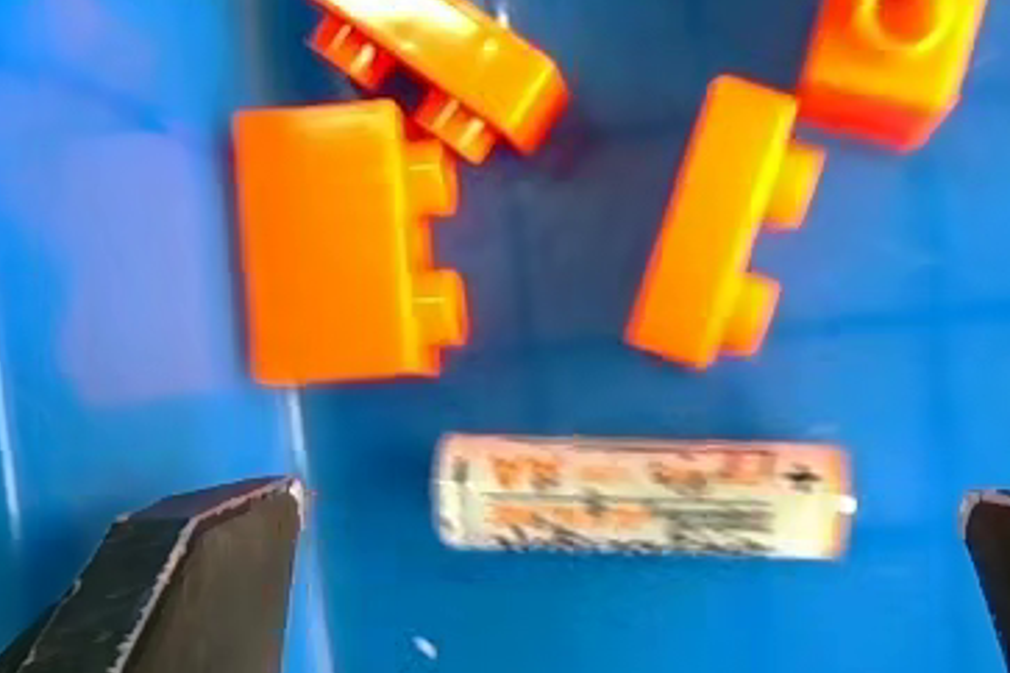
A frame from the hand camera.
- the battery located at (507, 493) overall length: 0.05 meters.
